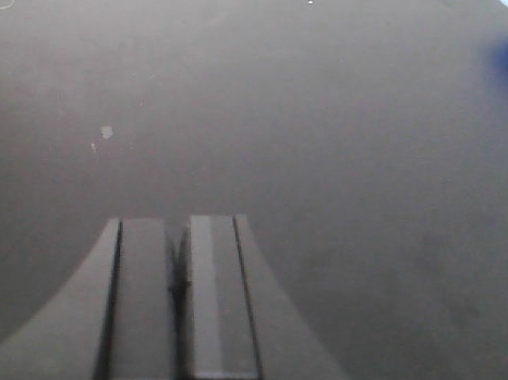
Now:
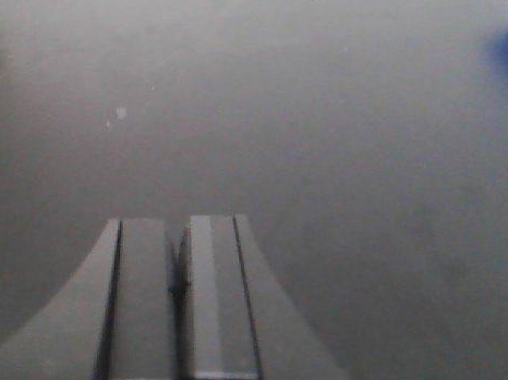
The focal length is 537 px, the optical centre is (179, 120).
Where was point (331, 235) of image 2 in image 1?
[333, 268]
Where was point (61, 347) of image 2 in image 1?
on the gripper
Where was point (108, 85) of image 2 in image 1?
[94, 101]
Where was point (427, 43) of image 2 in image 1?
[427, 53]
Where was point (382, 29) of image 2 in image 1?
[379, 39]
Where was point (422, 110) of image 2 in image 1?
[424, 127]
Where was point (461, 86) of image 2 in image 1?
[464, 100]
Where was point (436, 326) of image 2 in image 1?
[447, 372]
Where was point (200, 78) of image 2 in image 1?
[190, 93]
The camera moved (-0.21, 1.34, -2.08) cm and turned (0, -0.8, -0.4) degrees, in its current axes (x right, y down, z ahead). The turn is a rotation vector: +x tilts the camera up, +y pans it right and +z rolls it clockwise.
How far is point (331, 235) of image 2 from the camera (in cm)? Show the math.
Same point in image 1: (333, 268)
Lens distortion: small
Without the rotation = (333, 268) rotated by (0, 0.8, 0.4) degrees = (340, 270)
Disparity in y = 270 - 235 = 35 px
Pixels from centre = 270 - 120 = 150 px
Depth = (focal length · move down - pixels from centre · move ahead) / disparity = (537 · 1.34 - 150 · (-2.08)) / 35 = (719.58 - (-312)) / 35 = 1031.58 / 35 = 29.5 cm
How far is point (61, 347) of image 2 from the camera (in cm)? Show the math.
Same point in image 1: it moves with the camera, so can't triangulate
Depth ≈ 7.5 cm
